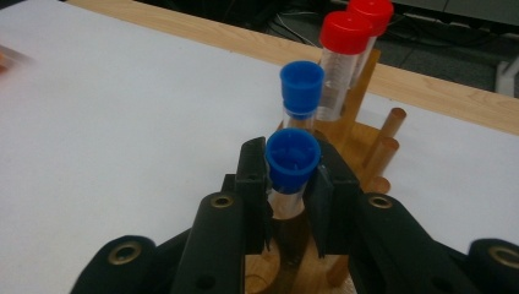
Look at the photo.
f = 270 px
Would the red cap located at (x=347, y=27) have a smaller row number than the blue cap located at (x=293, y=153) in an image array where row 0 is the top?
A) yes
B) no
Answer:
A
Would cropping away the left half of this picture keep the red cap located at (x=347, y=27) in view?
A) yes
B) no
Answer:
A
